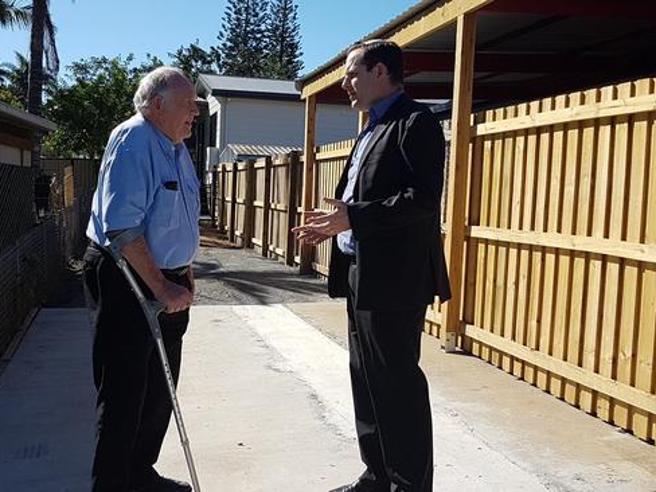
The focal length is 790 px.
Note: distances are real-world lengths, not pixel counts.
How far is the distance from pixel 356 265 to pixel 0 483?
2.03 m

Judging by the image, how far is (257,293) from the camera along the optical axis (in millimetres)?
10186

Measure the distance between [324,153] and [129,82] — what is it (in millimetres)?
23362

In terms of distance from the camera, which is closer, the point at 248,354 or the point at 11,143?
the point at 248,354

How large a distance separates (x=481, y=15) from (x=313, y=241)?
16.9ft

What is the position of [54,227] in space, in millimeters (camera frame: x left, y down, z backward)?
(3385, -225, -9773)

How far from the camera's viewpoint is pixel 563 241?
5.31m

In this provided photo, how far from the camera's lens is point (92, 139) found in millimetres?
31518

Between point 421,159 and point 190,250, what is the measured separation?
103cm

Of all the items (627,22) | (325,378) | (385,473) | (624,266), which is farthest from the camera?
(627,22)

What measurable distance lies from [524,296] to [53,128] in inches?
383

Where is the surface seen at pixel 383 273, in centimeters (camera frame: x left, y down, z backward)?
(-22, 11, -317)

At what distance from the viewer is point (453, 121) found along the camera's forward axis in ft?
22.4

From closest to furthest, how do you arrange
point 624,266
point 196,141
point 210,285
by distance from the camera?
point 624,266 → point 210,285 → point 196,141

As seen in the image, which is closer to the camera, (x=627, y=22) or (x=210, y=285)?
(x=627, y=22)

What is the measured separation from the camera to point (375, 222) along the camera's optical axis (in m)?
3.06

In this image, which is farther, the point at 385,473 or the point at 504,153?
the point at 504,153

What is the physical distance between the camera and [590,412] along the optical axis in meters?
5.04

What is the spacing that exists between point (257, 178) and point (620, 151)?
11905mm

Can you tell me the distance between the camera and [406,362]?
3201 millimetres

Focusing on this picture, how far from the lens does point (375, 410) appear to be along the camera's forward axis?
10.7 ft

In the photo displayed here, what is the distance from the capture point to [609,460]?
4.19 meters

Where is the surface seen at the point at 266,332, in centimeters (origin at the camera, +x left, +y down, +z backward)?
(59, 83, -759)
